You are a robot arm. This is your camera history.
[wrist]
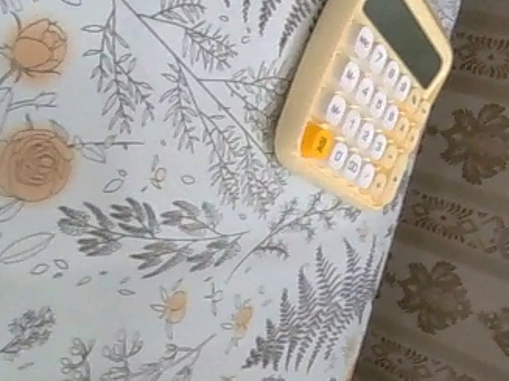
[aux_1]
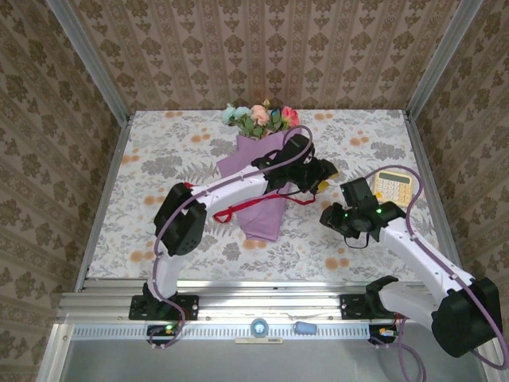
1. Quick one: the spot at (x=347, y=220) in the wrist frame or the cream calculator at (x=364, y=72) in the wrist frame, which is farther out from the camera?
the spot at (x=347, y=220) in the wrist frame
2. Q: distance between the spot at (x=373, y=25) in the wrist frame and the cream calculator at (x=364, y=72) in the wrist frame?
approx. 2.4 centimetres
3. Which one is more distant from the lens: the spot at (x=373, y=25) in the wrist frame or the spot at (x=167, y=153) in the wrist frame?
the spot at (x=373, y=25) in the wrist frame
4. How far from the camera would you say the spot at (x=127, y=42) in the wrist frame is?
approx. 24.0 centimetres
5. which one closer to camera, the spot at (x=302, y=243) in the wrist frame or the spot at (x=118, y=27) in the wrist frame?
the spot at (x=118, y=27) in the wrist frame
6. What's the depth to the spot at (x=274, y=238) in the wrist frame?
approx. 34.8 centimetres
